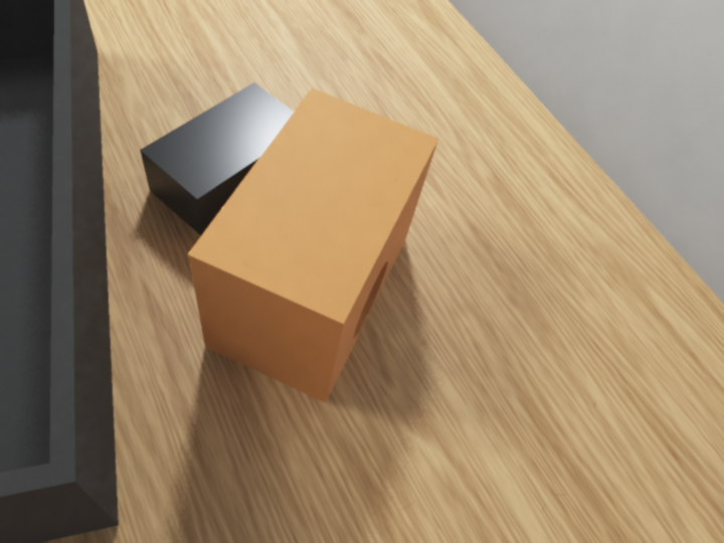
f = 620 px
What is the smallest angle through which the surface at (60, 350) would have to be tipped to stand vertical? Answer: Approximately 90°
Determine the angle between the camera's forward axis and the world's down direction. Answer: Approximately 34°
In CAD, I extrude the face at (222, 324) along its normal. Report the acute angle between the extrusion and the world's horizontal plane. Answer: Approximately 0°
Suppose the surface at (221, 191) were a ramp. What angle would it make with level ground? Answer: Approximately 90°
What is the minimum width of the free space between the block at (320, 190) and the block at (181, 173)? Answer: Approximately 1.5 cm
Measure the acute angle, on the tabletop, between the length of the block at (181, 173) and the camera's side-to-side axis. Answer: Approximately 49°
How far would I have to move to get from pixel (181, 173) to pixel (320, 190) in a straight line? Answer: Approximately 8.4 cm
